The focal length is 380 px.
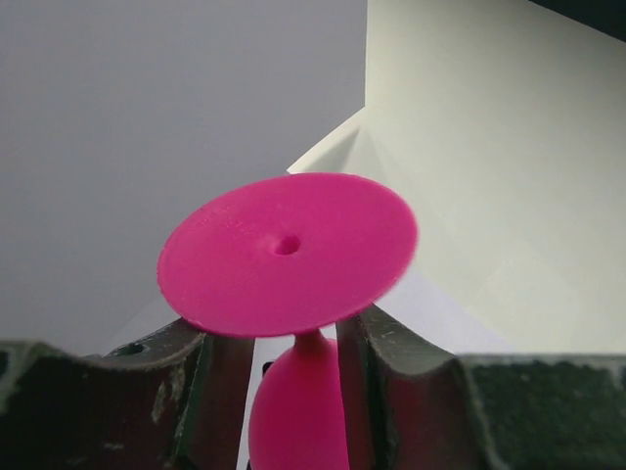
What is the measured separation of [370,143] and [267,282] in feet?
3.695

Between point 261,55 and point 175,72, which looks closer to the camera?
point 175,72

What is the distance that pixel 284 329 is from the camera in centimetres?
8.2

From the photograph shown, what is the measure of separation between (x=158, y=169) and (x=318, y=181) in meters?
0.698

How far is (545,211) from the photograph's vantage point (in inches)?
41.01

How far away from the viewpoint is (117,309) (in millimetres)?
895

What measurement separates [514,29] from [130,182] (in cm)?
141.4

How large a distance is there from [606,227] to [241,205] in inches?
47.38

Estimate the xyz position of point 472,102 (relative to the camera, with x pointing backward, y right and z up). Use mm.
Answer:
(-1213, 513, 431)

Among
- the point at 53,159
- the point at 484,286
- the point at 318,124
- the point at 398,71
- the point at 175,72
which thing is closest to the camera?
the point at 53,159

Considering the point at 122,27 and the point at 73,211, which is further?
the point at 73,211

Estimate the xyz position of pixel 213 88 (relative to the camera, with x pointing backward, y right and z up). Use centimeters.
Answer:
(-73.2, -18.9, 28.6)

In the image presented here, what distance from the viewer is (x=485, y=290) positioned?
3.145 ft

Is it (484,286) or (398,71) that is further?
(398,71)

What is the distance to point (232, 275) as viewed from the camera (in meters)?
0.098

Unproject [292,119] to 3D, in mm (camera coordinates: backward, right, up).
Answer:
(-958, -48, 294)

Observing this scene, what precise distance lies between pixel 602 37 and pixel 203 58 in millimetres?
1429

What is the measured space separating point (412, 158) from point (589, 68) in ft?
2.401

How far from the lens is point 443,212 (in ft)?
3.476

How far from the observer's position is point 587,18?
4.597ft

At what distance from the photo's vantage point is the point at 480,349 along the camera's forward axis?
0.883m

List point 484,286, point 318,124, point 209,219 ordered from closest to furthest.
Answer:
point 209,219 → point 484,286 → point 318,124

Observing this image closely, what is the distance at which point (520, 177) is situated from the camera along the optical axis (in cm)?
109.0
